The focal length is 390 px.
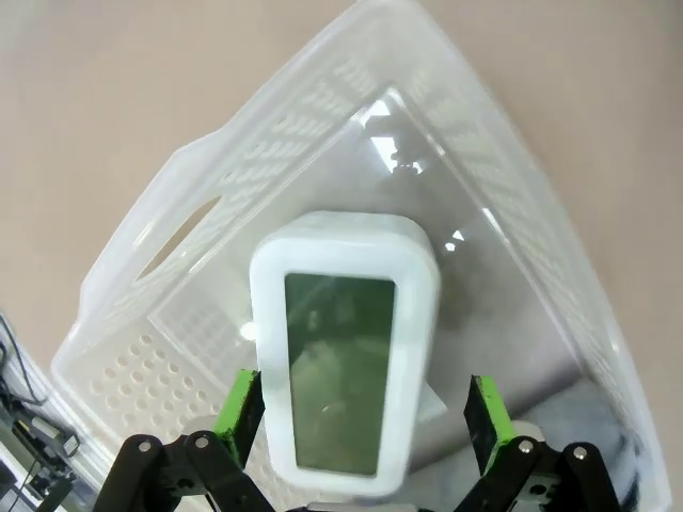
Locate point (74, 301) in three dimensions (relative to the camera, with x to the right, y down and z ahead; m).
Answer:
(-0.192, 0.025, 0.228)

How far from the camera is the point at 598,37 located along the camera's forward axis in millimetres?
128

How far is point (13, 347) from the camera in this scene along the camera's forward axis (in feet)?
1.56

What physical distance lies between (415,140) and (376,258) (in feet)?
0.21

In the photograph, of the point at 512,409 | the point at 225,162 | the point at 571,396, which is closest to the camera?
the point at 225,162

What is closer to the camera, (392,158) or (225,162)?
(225,162)

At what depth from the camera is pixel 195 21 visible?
15.3 centimetres

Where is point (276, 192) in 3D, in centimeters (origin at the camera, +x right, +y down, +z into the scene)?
(-3.1, -3.5, 17.9)

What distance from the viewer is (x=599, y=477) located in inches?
2.79

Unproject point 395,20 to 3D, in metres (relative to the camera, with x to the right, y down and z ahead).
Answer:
(0.013, -0.062, 0.083)

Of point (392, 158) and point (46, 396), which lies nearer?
point (392, 158)

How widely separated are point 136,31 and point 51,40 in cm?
7.7

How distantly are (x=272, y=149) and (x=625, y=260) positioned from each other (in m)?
0.18

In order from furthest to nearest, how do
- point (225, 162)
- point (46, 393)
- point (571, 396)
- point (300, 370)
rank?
point (46, 393)
point (571, 396)
point (300, 370)
point (225, 162)

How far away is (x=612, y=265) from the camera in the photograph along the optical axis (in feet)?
0.54

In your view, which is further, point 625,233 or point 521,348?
point 521,348

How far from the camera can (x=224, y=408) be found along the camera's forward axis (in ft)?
0.38

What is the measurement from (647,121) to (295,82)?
0.17 meters

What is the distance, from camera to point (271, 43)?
6.05 inches

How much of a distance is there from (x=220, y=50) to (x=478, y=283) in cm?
16.8

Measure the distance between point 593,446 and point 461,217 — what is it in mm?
115

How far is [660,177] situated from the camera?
0.14 meters

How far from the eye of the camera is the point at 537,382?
0.636ft
